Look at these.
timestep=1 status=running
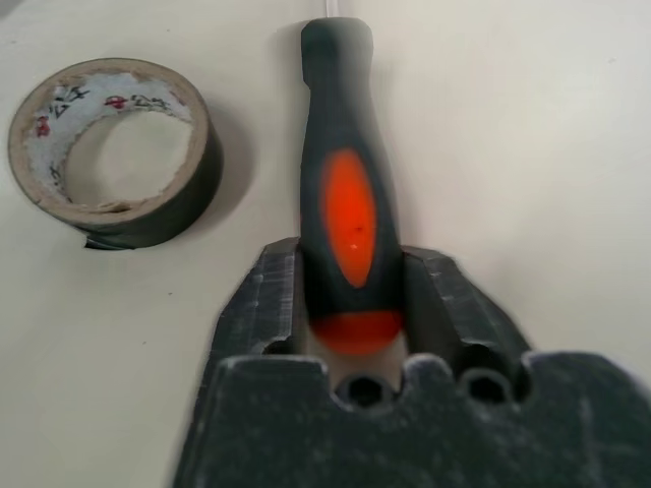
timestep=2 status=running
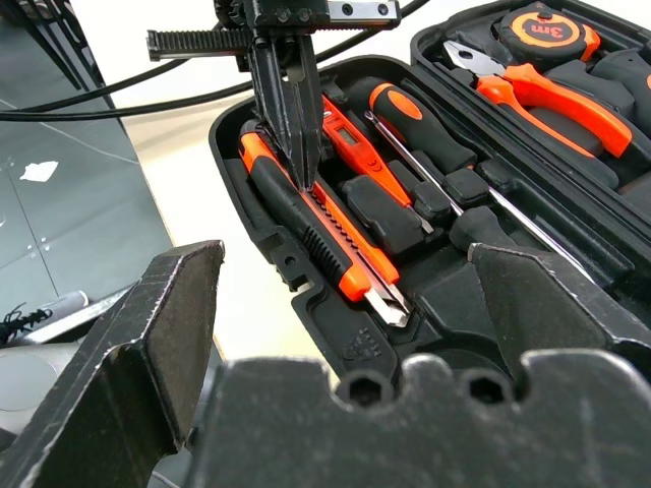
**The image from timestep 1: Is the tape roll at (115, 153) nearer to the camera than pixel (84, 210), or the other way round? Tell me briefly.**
Pixel (84, 210) is nearer.

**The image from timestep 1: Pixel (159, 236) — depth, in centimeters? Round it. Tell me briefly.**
That's 11 cm.

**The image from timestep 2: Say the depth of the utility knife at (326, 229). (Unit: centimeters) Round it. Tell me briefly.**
Maybe 19 cm.

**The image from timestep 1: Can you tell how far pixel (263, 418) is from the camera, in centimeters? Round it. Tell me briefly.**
I'd estimate 5 cm.

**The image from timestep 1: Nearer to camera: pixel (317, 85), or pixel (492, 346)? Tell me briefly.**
Pixel (492, 346) is nearer the lens.

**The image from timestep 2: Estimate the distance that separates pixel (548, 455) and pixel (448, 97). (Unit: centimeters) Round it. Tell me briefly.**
Just about 24 cm.

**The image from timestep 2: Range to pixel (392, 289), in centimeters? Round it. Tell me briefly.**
That's 18 cm.

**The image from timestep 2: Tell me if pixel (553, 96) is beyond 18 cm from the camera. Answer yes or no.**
yes

